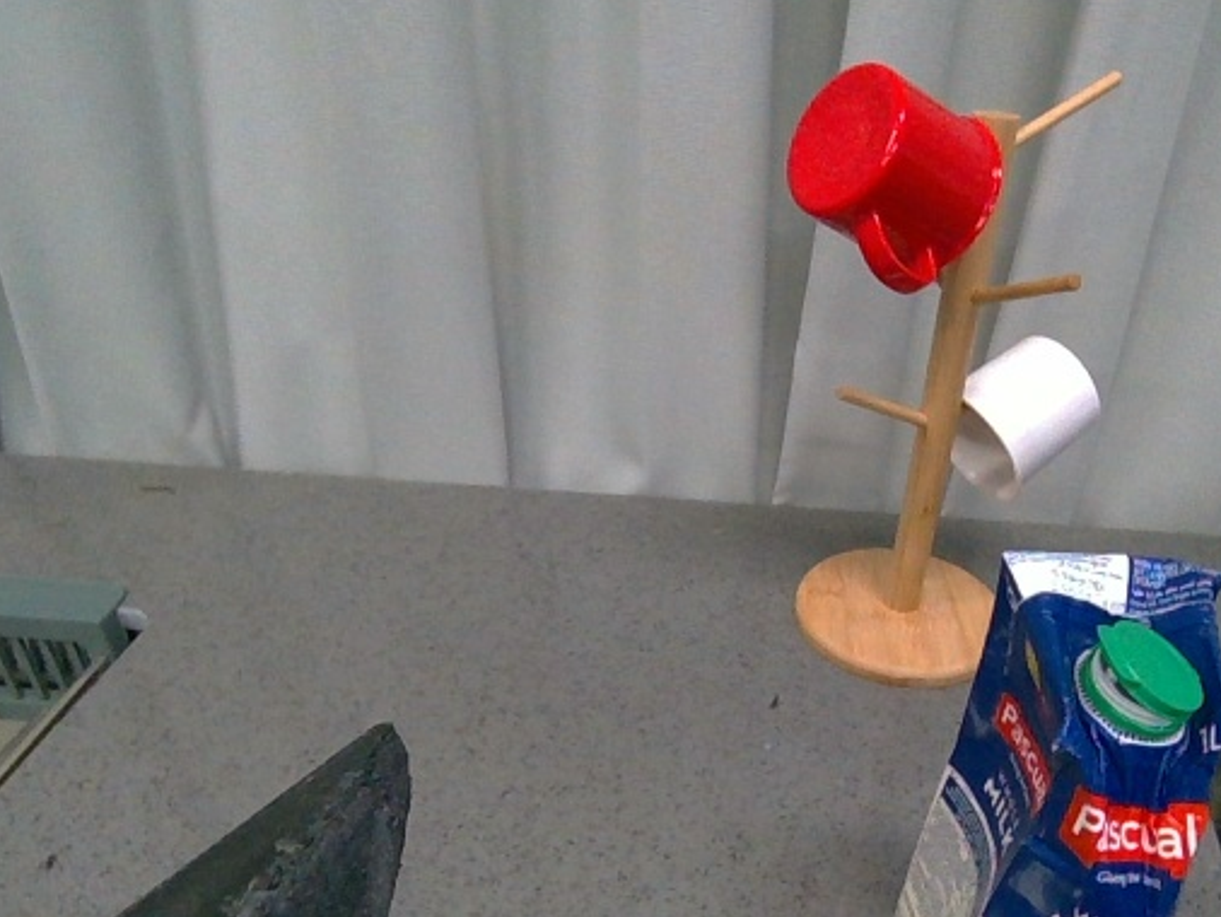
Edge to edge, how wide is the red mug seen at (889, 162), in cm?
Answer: About 9.5 centimetres.
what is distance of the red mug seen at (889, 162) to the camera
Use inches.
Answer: About 15.4 inches from the camera.
